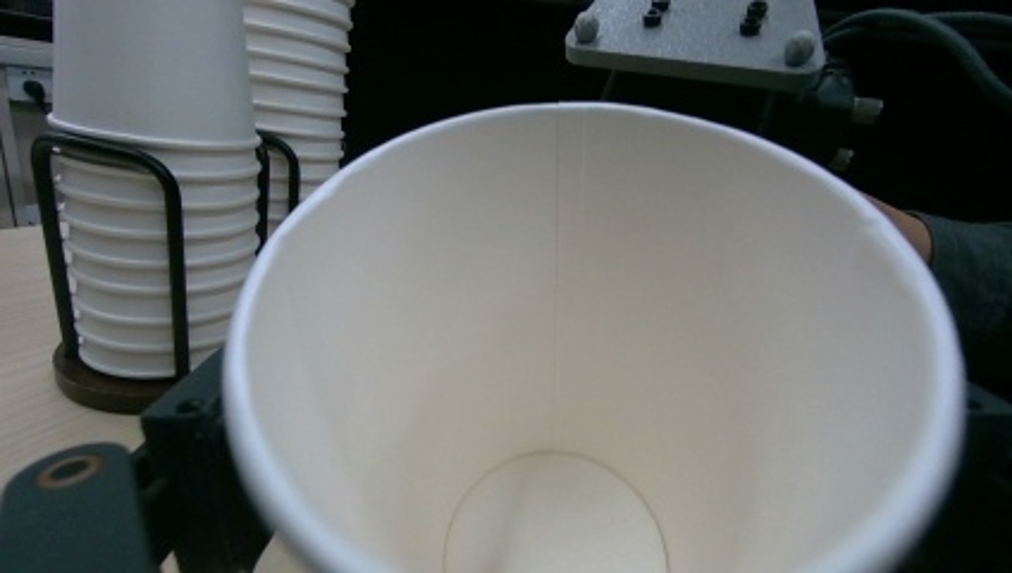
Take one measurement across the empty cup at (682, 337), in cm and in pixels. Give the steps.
Physical span: about 9.1 cm
Edge pixels: (232, 337), (955, 337)
Apparent span = 955 - 232 = 723 px
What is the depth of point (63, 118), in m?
0.225
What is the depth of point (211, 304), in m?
0.264
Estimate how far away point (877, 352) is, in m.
0.072
